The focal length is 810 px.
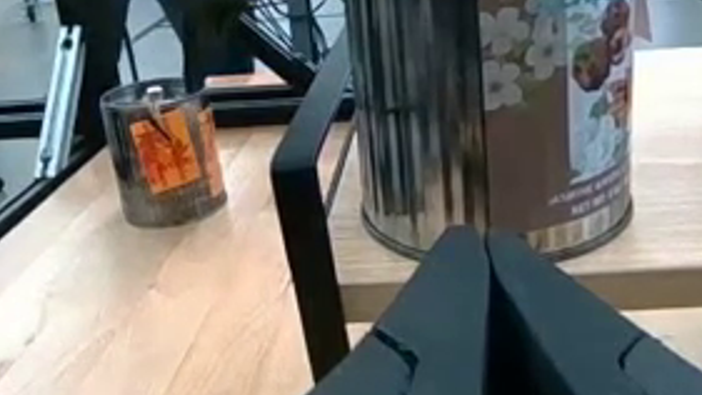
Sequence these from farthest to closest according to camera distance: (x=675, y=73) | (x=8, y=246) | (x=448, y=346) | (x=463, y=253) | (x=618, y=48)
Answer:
(x=8, y=246) → (x=675, y=73) → (x=618, y=48) → (x=463, y=253) → (x=448, y=346)

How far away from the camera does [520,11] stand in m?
0.168

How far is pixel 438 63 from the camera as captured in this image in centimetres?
17.8

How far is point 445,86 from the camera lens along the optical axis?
0.589ft

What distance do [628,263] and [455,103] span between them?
2.25 inches

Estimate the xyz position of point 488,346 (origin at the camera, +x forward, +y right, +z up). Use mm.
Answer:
(79, 13, -14)

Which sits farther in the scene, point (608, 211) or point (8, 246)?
point (8, 246)

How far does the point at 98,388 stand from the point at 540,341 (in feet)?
1.254

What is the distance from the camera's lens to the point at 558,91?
0.580ft

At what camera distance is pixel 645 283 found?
189 mm

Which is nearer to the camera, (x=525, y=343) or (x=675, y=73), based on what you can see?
(x=525, y=343)

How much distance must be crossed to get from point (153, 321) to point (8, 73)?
119.38 inches

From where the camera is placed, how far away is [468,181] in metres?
0.188

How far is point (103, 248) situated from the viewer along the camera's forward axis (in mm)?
569

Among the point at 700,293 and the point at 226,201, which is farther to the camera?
the point at 226,201

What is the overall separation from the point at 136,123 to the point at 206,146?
54 millimetres

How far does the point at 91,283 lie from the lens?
525 millimetres

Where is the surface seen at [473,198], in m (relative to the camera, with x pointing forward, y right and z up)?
(0.190, 0.029, 0.000)

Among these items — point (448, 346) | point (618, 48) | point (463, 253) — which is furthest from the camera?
point (618, 48)

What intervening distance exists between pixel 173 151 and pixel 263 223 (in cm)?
7.9

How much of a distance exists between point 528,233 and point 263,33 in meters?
0.592

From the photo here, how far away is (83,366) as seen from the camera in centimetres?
43.9

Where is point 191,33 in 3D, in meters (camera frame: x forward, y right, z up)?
(0.565, -0.110, 0.114)
